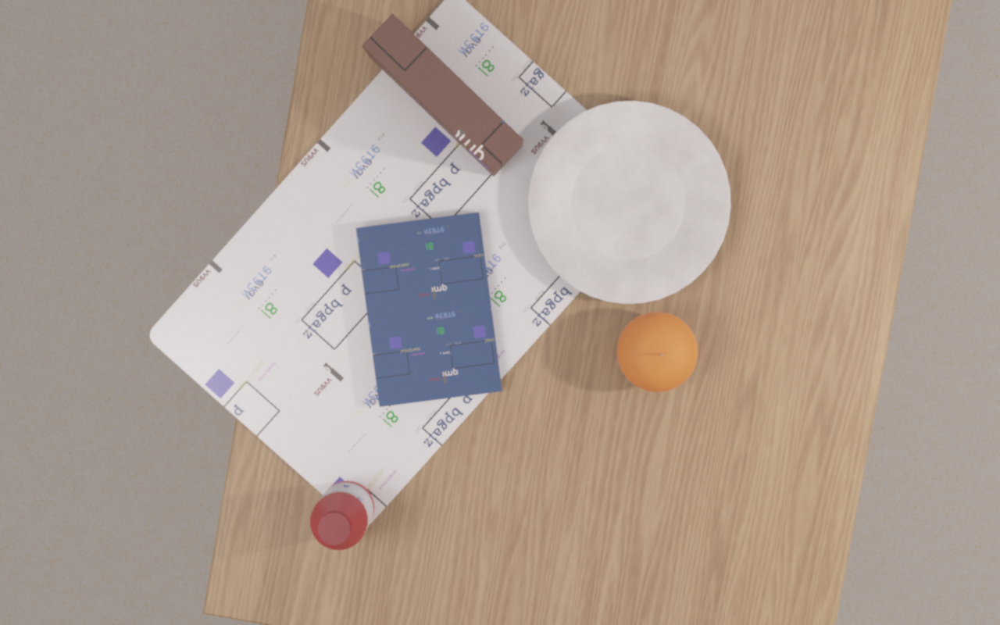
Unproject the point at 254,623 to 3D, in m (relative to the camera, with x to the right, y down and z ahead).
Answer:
(-0.347, 0.440, 2.234)

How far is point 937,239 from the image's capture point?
2210mm

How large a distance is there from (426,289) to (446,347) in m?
0.060

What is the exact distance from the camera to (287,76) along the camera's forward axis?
7.235 ft

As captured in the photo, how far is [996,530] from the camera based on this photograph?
2.224 m

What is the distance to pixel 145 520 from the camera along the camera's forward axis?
2.230 meters

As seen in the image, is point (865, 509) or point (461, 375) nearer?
point (461, 375)

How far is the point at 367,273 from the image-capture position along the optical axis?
155.9 cm

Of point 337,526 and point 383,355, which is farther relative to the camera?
point 383,355

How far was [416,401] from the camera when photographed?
1563mm

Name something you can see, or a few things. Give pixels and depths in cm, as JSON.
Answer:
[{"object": "box", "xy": [443, 94], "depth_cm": 147.5}, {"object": "book", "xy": [429, 309], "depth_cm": 156.0}]

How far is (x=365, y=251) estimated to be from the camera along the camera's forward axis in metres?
1.558

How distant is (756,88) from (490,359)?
1.237 ft

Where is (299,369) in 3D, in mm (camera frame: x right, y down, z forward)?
(-200, 57, 1578)

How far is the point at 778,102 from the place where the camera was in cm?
156.8

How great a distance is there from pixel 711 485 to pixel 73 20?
117.2cm

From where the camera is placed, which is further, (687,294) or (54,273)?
(54,273)

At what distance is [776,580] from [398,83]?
0.619 meters
